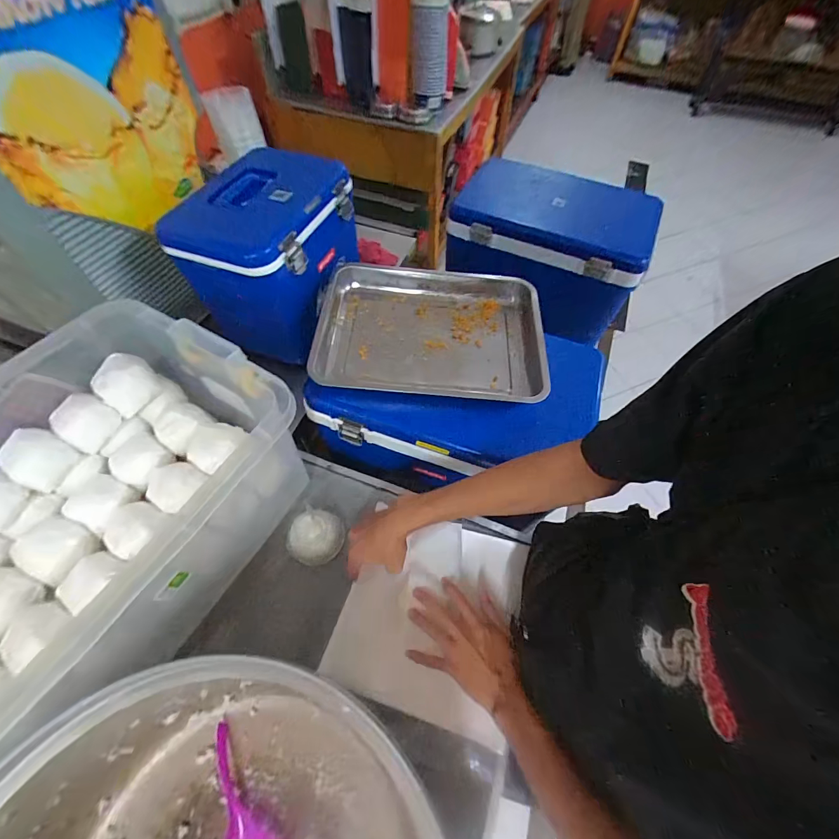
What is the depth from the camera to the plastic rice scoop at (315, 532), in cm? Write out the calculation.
Edges: (311, 506), (311, 566)
Real size across the line of sight ≈ 9.9 cm
Apparent size = 566 − 506 = 60 px
Focal length ≈ 370 px
Depth = focal length × real size ÷ apparent size = 370 × 9.9 ÷ 60 = 61.0 cm
